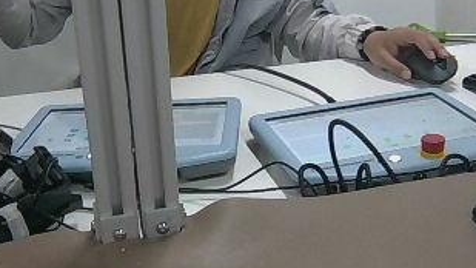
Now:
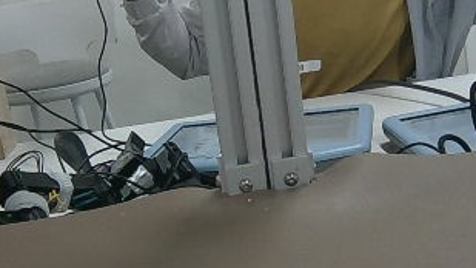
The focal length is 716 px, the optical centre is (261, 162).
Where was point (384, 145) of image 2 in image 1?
[249, 143]
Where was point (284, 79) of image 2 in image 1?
[158, 139]
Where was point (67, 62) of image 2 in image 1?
out of view
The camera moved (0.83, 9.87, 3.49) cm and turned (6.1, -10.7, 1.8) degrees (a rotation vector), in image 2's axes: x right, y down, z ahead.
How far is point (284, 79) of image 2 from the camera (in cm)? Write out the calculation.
Same point in image 1: (158, 139)
Lens distortion: small
Corrected for the turn = (158, 139) rotated by (-6.1, 10.7, -1.8) degrees = (293, 217)
Shift in y = 217 − 79 = 138 px
Pixels from centre = 217 − 162 = 55 px
Depth = (focal length × move down − pixels from centre × move ahead) ÷ shift = (716 × 9.87 − 55 × 3.49) ÷ 138 = (7066.92 − 191.95) ÷ 138 = 6874.97 ÷ 138 = 49.8 cm
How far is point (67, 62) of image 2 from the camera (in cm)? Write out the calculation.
Same point in image 1: out of view, so can't triangulate
Depth by eye ≈ 226.4 cm
